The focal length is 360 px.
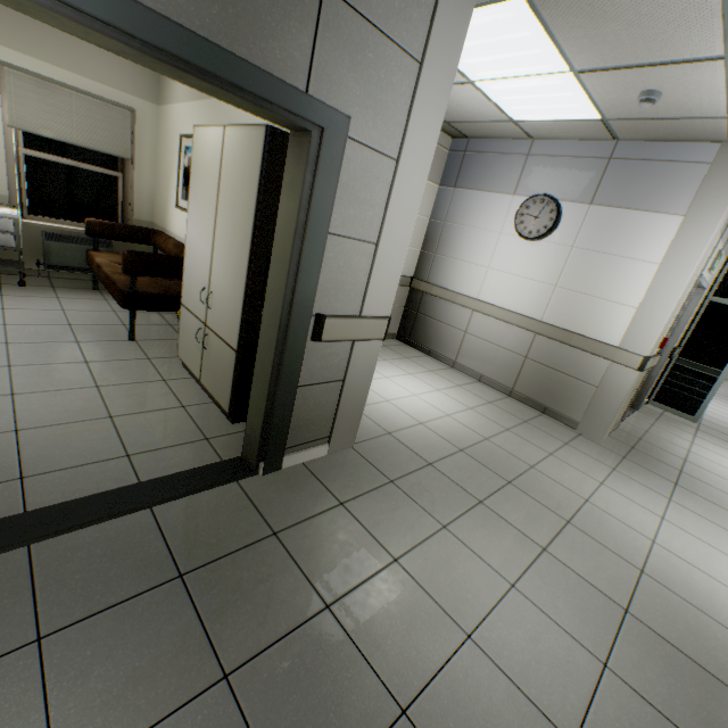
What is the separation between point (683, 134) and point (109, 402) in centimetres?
577

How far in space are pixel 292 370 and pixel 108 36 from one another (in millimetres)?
1599

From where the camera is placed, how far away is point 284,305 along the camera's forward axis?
2.07m

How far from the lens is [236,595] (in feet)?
5.55

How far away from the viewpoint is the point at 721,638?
2139mm

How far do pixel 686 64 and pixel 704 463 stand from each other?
4498 mm

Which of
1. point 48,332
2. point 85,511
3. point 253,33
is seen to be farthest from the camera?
point 48,332

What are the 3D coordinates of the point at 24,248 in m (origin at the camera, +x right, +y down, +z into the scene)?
(-4.58, -1.56, 4.91)

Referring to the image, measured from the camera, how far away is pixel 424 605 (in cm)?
188

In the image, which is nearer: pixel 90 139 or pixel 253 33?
pixel 253 33

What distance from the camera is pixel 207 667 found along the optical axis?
1.41m

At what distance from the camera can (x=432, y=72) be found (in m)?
2.06

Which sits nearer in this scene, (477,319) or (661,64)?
(661,64)

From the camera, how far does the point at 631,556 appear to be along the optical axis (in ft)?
8.61

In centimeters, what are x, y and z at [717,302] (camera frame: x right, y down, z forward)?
(582, -102, 600)

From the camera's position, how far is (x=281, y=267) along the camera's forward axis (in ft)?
6.68

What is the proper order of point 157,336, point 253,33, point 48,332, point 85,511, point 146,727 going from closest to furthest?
point 146,727
point 253,33
point 85,511
point 48,332
point 157,336

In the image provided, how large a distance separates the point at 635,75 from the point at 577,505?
11.4ft

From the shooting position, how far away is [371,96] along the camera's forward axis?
1.90 meters

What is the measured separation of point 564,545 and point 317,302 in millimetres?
2395

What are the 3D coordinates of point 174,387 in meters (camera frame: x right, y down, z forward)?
(-1.70, 0.21, 3.26)

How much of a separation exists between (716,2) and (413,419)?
11.3 ft

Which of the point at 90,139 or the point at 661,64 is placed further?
the point at 90,139
